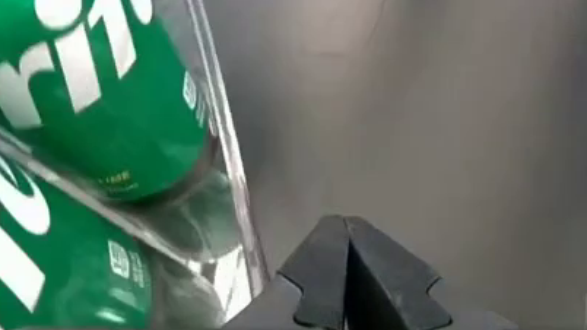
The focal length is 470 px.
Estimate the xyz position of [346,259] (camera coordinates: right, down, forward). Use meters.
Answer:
(0.009, 0.016, 0.082)

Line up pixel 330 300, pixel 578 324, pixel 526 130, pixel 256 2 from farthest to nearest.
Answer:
pixel 256 2, pixel 526 130, pixel 578 324, pixel 330 300

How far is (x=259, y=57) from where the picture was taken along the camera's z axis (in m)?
0.225

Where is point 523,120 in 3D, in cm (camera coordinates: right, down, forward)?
(9.8, -1.9, 19.9)

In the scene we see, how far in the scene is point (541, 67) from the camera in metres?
0.208

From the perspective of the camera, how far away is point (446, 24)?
22.2 cm

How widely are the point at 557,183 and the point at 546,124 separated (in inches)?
1.04

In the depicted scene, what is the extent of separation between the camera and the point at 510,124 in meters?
0.199

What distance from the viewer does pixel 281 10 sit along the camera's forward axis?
23.5 cm

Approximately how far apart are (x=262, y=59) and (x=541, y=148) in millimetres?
129

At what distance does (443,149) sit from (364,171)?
34 millimetres

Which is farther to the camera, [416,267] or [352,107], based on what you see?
[352,107]

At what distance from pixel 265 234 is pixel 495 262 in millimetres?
89

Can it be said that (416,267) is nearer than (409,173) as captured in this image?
Yes

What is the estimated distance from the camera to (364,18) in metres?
0.228

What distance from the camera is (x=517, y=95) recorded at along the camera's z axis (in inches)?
8.01

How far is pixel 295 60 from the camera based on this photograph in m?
0.222

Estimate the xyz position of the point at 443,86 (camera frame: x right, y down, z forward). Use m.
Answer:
(0.067, -0.035, 0.209)

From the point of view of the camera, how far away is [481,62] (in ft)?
0.695

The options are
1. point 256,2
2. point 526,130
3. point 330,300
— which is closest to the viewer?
point 330,300

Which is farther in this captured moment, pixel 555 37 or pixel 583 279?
pixel 555 37

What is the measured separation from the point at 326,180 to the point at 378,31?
0.080 metres

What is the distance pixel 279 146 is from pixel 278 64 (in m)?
0.043
